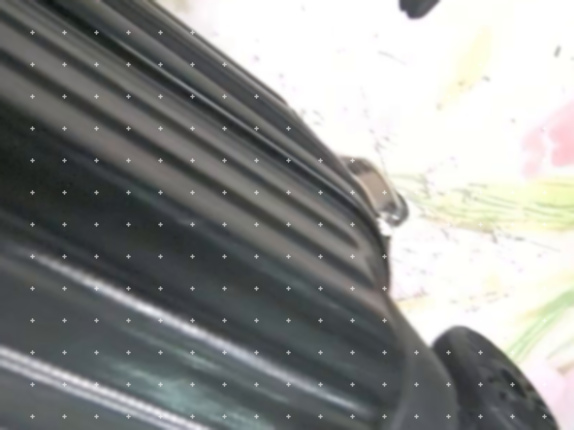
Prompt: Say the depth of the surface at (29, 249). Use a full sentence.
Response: The image puts the surface at (29, 249) at a depth of 71 millimeters.

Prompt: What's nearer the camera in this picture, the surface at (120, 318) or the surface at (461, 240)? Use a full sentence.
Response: In the comparison between the surface at (120, 318) and the surface at (461, 240), the closer to the camera is the surface at (120, 318).

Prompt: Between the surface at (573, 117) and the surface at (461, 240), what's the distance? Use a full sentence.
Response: The estimated distance from the surface at (461, 240) to the surface at (573, 117) is 99 millimeters.

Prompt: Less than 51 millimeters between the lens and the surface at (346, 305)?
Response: No

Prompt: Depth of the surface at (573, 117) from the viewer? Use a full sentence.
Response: The depth of the surface at (573, 117) is 351 millimeters.

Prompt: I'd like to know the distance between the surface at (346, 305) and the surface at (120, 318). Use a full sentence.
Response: The straight-line distance between the surface at (346, 305) and the surface at (120, 318) is 54 millimeters.

